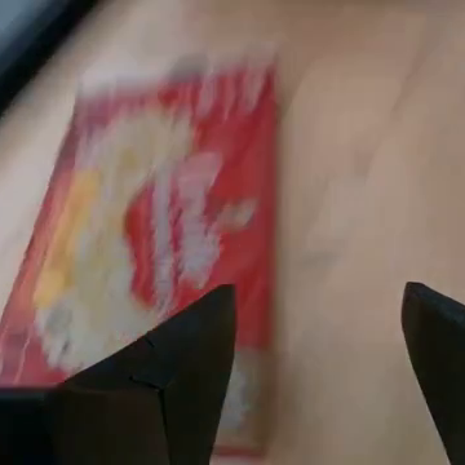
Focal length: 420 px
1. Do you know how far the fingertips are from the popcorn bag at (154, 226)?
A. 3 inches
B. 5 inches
A. 3 inches
